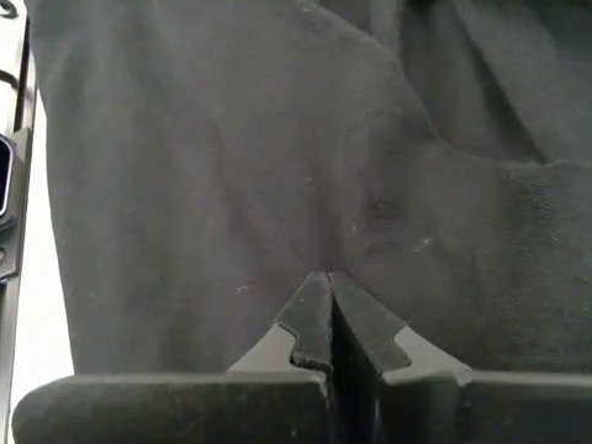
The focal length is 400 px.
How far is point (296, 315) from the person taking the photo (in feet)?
0.26

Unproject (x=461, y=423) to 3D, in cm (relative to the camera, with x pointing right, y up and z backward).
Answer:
(1.6, -1.9, -3.8)

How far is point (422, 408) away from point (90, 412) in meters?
0.04

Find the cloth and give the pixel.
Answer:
(259, 160)

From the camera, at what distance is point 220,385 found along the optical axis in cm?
3.4

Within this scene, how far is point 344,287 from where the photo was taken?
0.09 metres

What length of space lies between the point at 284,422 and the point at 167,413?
0.40 inches

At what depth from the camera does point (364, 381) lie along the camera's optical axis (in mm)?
69

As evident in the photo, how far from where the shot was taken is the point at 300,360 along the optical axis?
6.2 cm

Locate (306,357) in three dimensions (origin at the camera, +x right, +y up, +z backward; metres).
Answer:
(0.002, -0.021, -0.062)

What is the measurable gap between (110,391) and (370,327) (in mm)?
50

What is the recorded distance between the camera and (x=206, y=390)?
33 millimetres

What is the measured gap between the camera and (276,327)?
73mm

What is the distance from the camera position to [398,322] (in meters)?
0.08

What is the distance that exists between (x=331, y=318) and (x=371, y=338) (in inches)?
0.51
